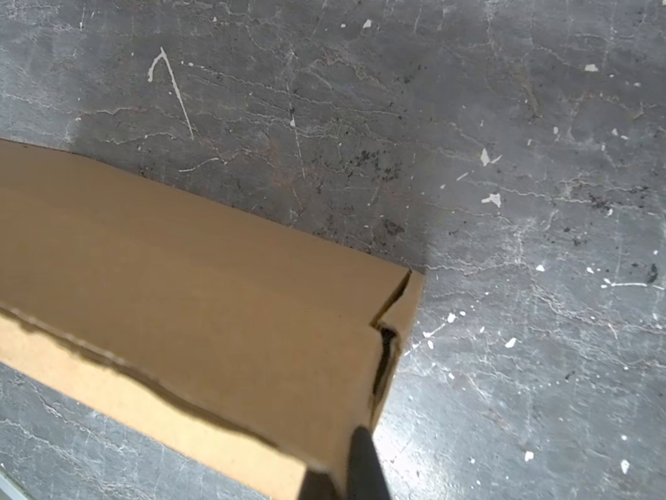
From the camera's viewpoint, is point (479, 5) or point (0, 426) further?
point (0, 426)

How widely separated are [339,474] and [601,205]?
0.754 feet

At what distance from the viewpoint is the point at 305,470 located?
0.077 m

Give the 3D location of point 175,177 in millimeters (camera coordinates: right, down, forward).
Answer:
(-115, -50, 312)

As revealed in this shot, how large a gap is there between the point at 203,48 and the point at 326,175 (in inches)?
5.01

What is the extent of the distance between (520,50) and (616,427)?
0.212m

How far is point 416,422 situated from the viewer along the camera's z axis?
0.277 m

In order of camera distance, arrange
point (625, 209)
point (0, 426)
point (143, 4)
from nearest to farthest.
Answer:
point (625, 209), point (143, 4), point (0, 426)

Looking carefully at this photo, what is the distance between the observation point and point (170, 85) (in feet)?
1.007

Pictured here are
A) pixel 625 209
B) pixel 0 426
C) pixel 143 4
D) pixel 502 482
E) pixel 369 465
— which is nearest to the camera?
pixel 369 465

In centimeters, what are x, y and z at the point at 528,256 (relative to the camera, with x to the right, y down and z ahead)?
(11.7, 0.3, 25.3)

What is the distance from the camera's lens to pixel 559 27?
0.239m

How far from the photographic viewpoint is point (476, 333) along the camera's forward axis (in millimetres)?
264

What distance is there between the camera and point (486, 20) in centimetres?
24.9

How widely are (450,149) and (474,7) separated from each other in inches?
3.30

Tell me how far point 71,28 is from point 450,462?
40.0 centimetres

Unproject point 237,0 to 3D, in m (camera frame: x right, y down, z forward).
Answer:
(-0.068, -0.165, 0.289)

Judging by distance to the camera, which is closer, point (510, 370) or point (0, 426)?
point (510, 370)

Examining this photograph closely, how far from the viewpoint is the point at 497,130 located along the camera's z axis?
25.2 cm

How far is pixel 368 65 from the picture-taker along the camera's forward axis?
269 millimetres

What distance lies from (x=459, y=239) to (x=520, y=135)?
6.9 cm

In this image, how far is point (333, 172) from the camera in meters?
0.280

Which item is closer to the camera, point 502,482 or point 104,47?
point 502,482
